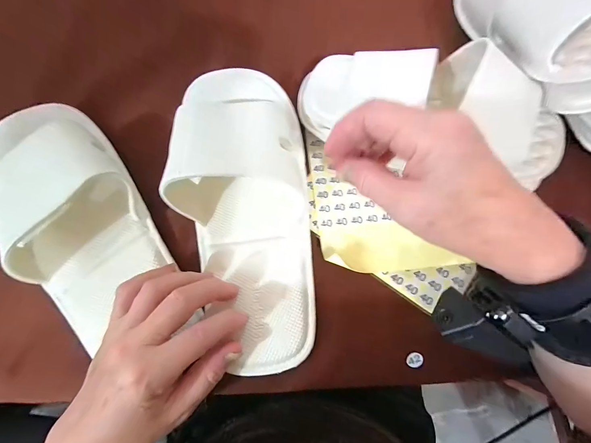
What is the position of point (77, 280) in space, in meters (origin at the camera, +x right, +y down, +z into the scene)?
(-0.186, 0.050, 0.245)

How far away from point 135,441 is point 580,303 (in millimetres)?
268

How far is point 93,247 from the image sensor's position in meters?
0.25

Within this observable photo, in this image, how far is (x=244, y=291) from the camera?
0.772 ft

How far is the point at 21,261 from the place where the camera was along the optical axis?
0.718 feet

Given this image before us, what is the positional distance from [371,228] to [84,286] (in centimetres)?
25.4

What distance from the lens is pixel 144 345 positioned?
7.13 inches

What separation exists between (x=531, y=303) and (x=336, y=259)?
12.5 cm

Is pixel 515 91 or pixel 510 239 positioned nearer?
pixel 510 239

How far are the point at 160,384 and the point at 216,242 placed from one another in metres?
0.11

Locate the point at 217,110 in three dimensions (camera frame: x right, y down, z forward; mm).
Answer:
(-69, -98, 253)

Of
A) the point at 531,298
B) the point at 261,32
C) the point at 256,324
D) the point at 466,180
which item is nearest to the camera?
the point at 466,180

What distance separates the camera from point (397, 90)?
0.25 m

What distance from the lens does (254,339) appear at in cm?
22.4

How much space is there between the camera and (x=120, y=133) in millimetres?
299

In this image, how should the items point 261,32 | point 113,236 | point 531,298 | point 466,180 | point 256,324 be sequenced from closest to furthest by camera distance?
1. point 466,180
2. point 531,298
3. point 256,324
4. point 113,236
5. point 261,32

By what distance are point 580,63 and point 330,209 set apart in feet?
0.71

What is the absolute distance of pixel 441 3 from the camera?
34.4 cm

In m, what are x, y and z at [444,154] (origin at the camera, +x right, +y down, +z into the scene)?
(0.072, -0.032, 0.139)

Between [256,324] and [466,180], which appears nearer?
[466,180]

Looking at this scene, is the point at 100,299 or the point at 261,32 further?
the point at 261,32

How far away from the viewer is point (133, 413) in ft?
0.56

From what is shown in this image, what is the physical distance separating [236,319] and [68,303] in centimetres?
15.0
